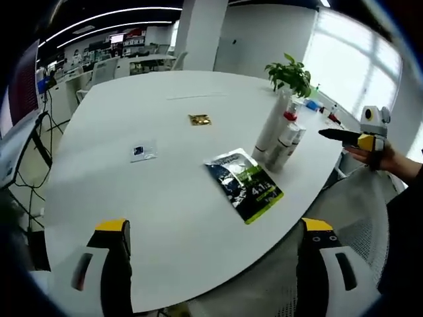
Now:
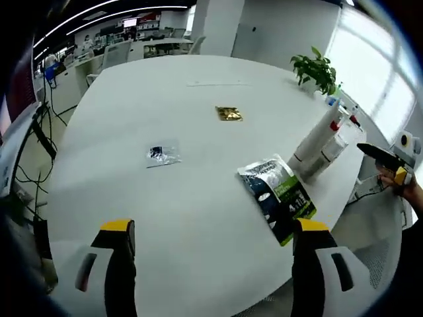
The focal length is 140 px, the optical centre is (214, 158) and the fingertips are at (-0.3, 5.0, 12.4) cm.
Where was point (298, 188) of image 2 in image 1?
[262, 175]
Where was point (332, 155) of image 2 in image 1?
[288, 140]
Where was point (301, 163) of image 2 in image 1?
[263, 154]
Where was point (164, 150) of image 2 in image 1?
[145, 149]
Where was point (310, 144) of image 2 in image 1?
[266, 133]
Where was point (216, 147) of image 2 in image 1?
[187, 145]
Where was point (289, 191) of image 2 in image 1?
[252, 177]
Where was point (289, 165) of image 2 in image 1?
[253, 157]
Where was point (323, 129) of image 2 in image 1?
[276, 118]
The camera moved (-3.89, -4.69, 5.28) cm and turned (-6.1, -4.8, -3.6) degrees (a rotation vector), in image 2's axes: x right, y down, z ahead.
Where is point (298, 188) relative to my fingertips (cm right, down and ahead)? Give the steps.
In image 1: (262, 175)
Lens distortion: too large to triangulate
Depth by eye ≈ 24.0 cm
Right of the camera ≈ 16.9 cm
Down from the camera ≈ 6.1 cm
Offset = (right, down, depth) − fingertips = (16.9, 6.1, 24.0) − (-0.3, 5.0, 12.4) = (17.2, 1.1, 11.6) cm
Would closing now pinch that exact spot? no
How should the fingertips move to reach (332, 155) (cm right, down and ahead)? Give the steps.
In image 1: (288, 140)
Lens distortion: noticeable, but triangulation still works here
Without the rotation = (288, 140) rotated by (6.1, 4.8, 3.6) degrees = (307, 129)
Shift in y = 129 − 155 = -26 px
Pixels from centre = 129 − 158 = -29 px
Depth = (focal length × move down − pixels from centre × move ahead) / shift = (140 × (-4.69) − (-29) × 5.28) / (-26) = (-656.6 − (-153.12)) / (-26) = -503.48 / (-26) = 19.4 cm
Right of the camera ≈ 22.5 cm
Down from the camera ≈ -0.5 cm
Offset = (right, down, depth) − fingertips = (22.5, -0.5, 19.4) − (-0.3, 5.0, 12.4) = (22.8, -5.5, 7.0) cm
Would closing now pinch that exact spot? no
